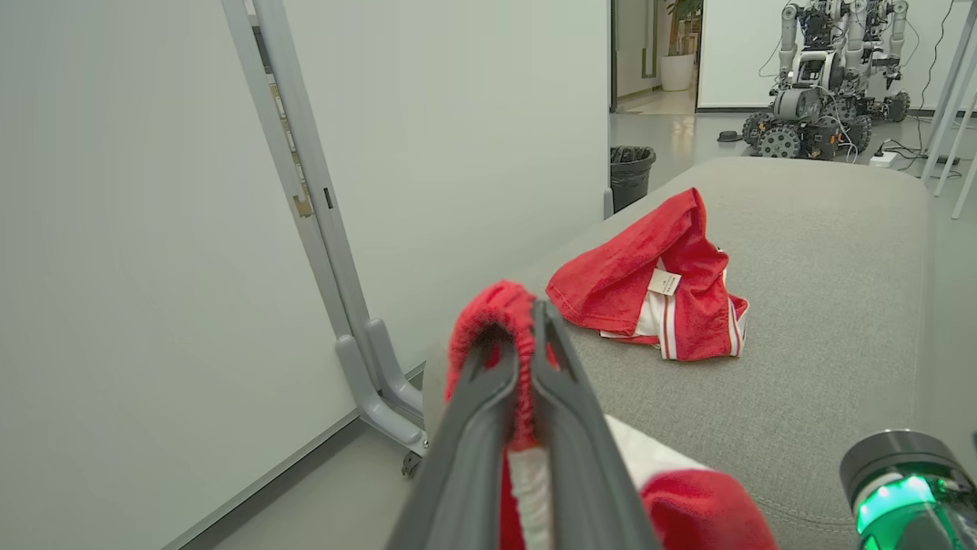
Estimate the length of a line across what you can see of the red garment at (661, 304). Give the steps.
Actual size ≈ 15.8 cm
Endpoints: (618, 235), (696, 359)
Size in pixels = √((696 − 618)² + (359 − 235)²) = 146 px
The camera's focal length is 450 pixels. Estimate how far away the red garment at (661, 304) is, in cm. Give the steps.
Distance = focal length × actual size / size in pixels = 450 × 15.8 / 146 = 48.7 cm
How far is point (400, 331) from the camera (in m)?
0.934
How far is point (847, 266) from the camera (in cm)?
59.5
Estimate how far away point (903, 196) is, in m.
0.825
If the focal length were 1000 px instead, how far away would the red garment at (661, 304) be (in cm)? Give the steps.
Distance = focal length × actual size / size in pixels = 1000 × 15.8 / 146 = 108.2 cm
